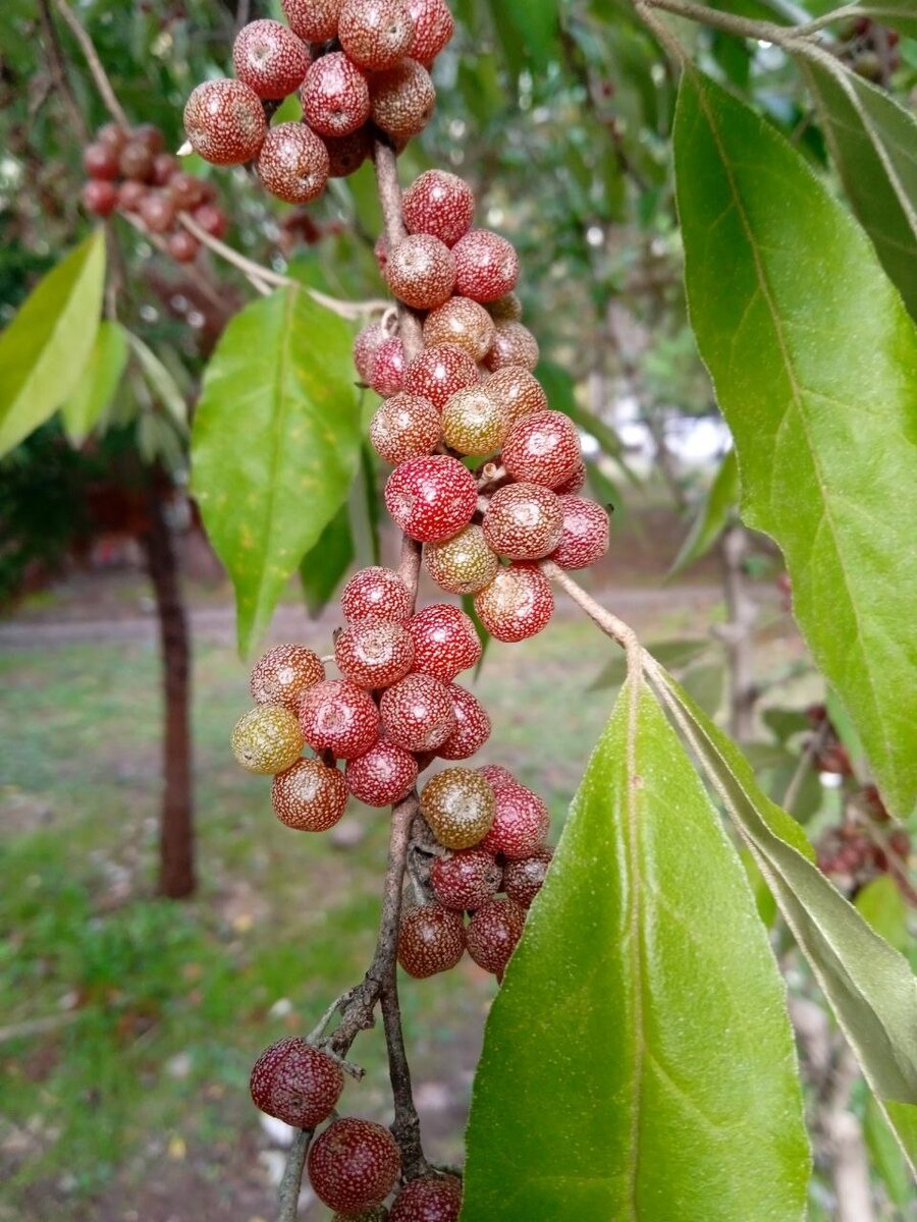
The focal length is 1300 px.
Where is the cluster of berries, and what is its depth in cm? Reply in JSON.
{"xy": [149, 187], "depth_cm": 22.1}
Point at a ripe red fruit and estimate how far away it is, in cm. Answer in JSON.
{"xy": [295, 1082], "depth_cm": 9.9}
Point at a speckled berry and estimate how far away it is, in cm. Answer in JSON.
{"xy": [354, 1165], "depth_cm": 10.0}
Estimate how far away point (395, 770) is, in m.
0.108
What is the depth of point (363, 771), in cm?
10.8
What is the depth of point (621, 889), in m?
0.103
